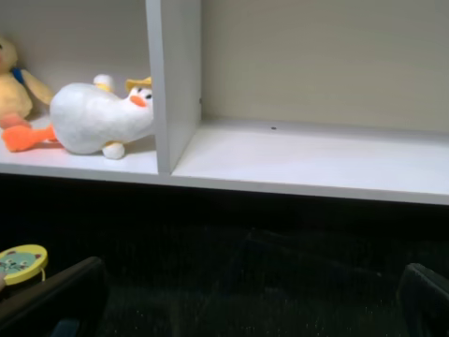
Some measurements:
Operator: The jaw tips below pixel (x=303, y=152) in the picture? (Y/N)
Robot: Y
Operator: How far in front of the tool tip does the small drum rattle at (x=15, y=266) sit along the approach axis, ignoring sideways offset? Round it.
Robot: Approx. 13 centimeters
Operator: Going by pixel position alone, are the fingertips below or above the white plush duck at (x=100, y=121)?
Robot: Below
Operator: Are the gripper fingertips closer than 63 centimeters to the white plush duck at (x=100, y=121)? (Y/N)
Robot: Y
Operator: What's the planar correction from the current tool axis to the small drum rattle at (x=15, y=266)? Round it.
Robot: Left: 23 centimeters, down: 14 centimeters
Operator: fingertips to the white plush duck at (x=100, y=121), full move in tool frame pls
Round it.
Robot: Left: 16 centimeters, down: 3 centimeters, forward: 22 centimeters
